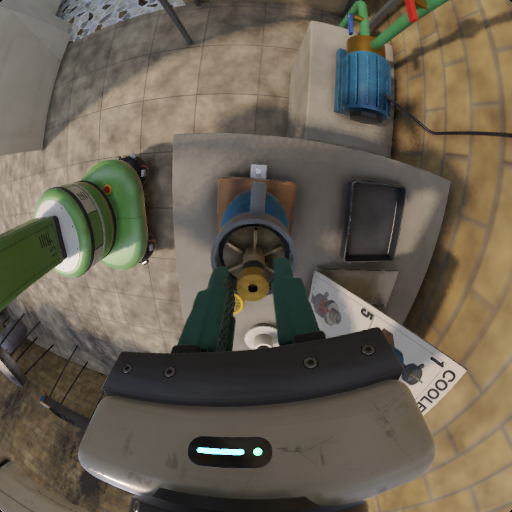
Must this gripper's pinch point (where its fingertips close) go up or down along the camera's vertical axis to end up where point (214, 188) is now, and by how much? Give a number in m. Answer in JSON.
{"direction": "up", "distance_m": 0.124}

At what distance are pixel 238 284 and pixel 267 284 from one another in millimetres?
19

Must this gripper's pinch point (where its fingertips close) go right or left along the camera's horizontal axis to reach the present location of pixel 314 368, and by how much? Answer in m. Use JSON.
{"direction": "right", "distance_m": 0.018}

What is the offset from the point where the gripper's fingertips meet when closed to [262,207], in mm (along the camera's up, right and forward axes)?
(57, 7, 25)

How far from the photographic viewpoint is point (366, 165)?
30.7 cm

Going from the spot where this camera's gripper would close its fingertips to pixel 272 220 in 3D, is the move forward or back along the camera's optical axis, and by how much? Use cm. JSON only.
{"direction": "forward", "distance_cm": 1.9}

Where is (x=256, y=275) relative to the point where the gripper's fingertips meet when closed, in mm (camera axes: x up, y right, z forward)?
(4, 2, -15)

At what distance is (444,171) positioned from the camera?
34.0 cm

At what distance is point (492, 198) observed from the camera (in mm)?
215

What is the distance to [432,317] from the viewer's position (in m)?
0.37

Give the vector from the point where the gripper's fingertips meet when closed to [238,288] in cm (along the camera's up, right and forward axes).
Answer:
(-0.5, -0.9, -1.1)

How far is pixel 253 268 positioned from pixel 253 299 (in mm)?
21

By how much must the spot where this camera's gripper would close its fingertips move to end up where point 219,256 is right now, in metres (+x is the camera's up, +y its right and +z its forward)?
(0.016, -0.031, 0.042)

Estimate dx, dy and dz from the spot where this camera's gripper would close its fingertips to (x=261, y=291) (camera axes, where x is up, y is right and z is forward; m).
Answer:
(-0.007, 0.006, -0.010)

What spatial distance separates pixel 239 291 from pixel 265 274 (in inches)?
0.82

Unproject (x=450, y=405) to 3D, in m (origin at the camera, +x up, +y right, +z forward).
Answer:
(-0.309, 0.403, 0.240)

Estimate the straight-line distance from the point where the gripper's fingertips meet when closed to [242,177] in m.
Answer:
0.22

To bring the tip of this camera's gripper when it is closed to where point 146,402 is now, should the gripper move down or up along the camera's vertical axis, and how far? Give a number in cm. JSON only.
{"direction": "down", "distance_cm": 2.6}

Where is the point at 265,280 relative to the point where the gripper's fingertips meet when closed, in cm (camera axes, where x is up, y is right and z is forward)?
(0.1, 0.8, -1.4)

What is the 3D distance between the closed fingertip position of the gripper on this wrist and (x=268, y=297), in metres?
0.27
